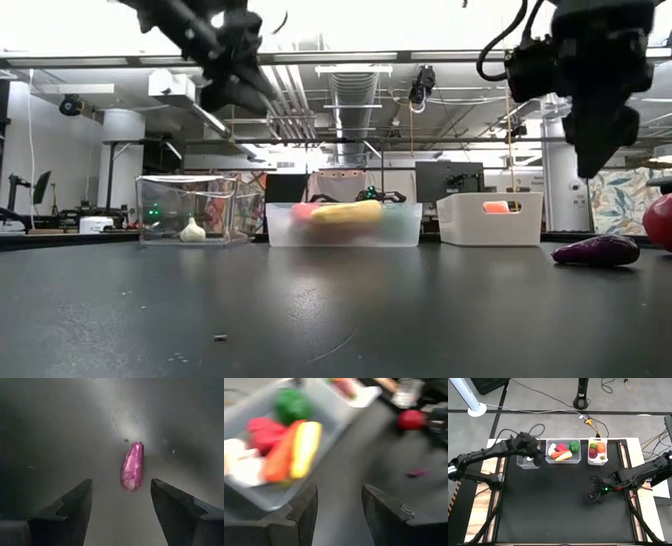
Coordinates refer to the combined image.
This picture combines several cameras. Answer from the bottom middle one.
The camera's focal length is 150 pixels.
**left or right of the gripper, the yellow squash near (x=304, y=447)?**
Left

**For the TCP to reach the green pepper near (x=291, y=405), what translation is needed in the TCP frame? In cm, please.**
Left 8.5 cm, up 6.2 cm, forward 25.0 cm

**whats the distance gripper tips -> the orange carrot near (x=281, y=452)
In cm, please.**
19.0 cm

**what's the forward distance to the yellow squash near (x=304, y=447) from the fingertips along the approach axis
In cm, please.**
18.6 cm

